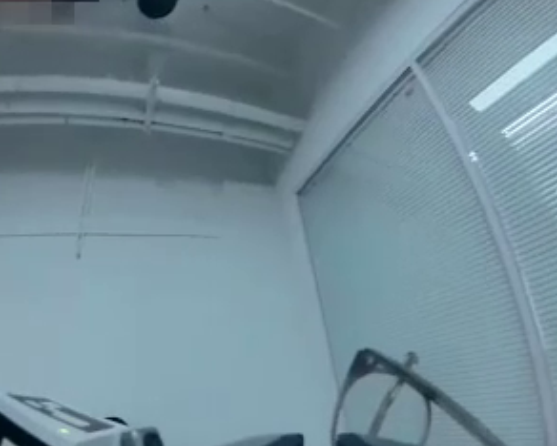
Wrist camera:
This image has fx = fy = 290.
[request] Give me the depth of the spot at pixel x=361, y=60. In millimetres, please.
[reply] The spot at pixel x=361, y=60 sits about 1473 millimetres away.
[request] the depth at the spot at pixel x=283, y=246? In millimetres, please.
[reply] 1949 millimetres, roughly.
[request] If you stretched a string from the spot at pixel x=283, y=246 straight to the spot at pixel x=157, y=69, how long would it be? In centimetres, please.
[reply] Roughly 164.3 centimetres.
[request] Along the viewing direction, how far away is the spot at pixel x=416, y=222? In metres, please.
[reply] Around 1.097 metres.
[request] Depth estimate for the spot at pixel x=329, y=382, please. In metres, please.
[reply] About 1.416 metres.
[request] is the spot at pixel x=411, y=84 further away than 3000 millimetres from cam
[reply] no
